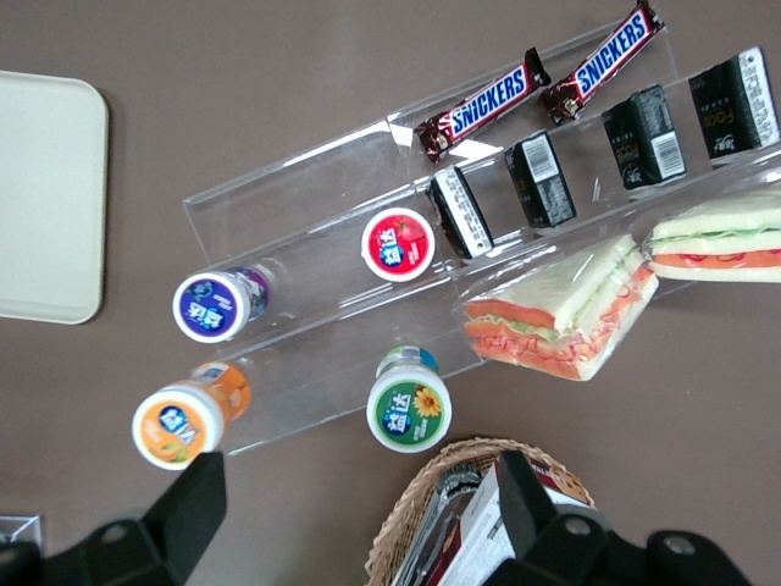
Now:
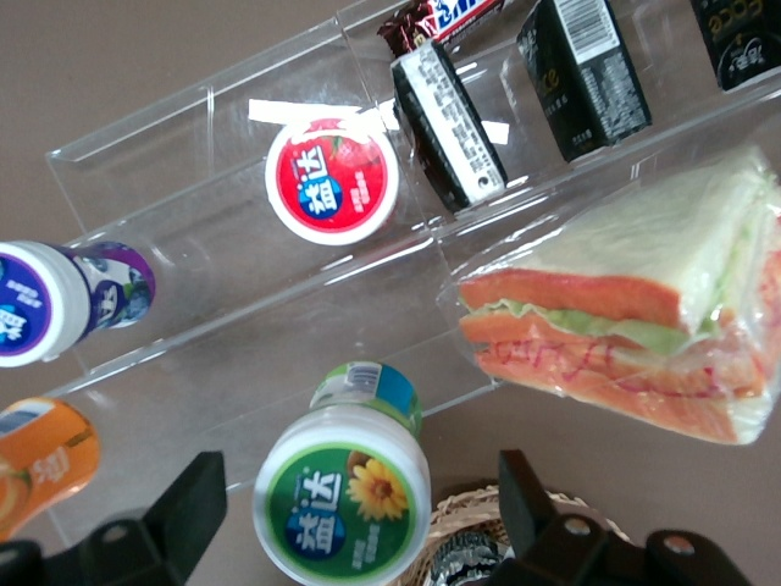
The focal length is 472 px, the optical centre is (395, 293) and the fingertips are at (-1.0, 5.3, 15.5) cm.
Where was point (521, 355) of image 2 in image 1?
[497, 343]
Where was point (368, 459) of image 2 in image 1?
[423, 388]
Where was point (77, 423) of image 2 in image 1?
[241, 376]
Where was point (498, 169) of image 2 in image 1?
[489, 238]
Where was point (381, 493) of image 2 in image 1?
[429, 404]
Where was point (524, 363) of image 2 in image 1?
[498, 347]
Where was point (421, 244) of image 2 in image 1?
[443, 280]
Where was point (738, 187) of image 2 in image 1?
[599, 267]
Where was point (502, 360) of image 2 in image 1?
[487, 346]
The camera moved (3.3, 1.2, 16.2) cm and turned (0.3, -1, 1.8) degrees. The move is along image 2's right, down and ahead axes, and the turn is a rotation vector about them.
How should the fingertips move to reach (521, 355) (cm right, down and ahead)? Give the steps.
Match in image 1: (497, 343)
Lens distortion: small
With the camera's turn undone = (497, 343) rotated by (-0.3, 1, -1.8) degrees = (507, 342)
Shift in x = 507 − 521 = -14 px
Pixels from centre = 507 − 395 = 112 px
Depth = (focal length × move right − pixels from centre × move ahead) / shift = (472 × 3.3 − 112 × 16.2) / (-14) = (1557.6 − 1814.4) / (-14) = -256.8 / (-14) = 18.3 cm
Right of the camera = (x − centre x) × depth / focal length = (521 − 395) × 18.3 / 472 = 4.9 cm
Down from the camera = (y − centre y) × depth / focal length = (355 − 293) × 18.3 / 472 = 2.4 cm
Offset = (right, down, depth) − fingertips = (4.9, 2.4, 18.3) − (-1.0, 5.3, 15.5) = (5.9, -2.9, 2.8) cm
Between the fingers? no
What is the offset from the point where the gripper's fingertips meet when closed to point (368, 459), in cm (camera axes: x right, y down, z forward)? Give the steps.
Match in image 1: (423, 388)
Lens distortion: small
With the camera's turn undone = (423, 388) rotated by (-0.3, 1, -1.8) degrees = (434, 390)
Shift in y = 390 − 459 = -69 px
Pixels from centre = 390 − 293 = 97 px
Depth = (focal length × move down − pixels from centre × move ahead) / shift = (472 × 1.2 − 97 × 16.2) / (-69) = (566.4 − 1571.4) / (-69) = -1005 / (-69) = 14.6 cm
Right of the camera = (x − centre x) × depth / focal length = (368 − 395) × 14.6 / 472 = -0.8 cm
Down from the camera = (y − centre y) × depth / focal length = (459 − 293) × 14.6 / 472 = 5.1 cm
Offset = (right, down, depth) − fingertips = (-0.8, 5.1, 14.6) − (-1.0, 5.3, 15.5) = (0.2, -0.2, -0.9) cm
Between the fingers? yes
